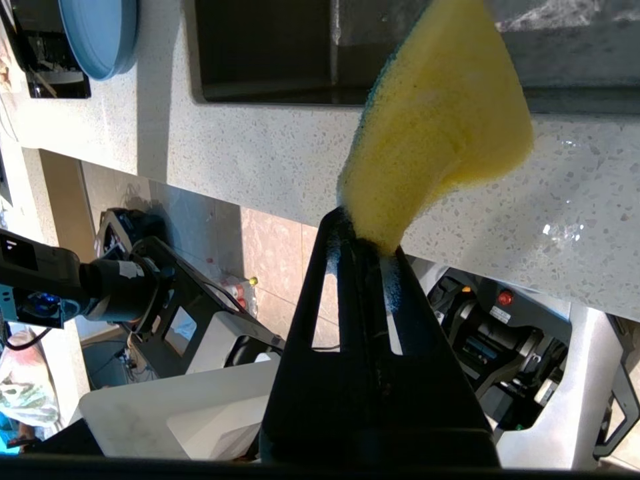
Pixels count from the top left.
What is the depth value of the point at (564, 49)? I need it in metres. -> The depth is 0.390 m.
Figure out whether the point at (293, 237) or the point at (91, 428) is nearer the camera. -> It's the point at (91, 428).
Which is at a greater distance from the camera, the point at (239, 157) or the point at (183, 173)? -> The point at (183, 173) is more distant.
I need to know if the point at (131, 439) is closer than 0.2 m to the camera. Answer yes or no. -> No.
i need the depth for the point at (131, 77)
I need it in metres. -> I'd estimate 0.547 m.
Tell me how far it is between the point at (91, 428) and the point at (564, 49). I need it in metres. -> That's roughly 0.489 m.
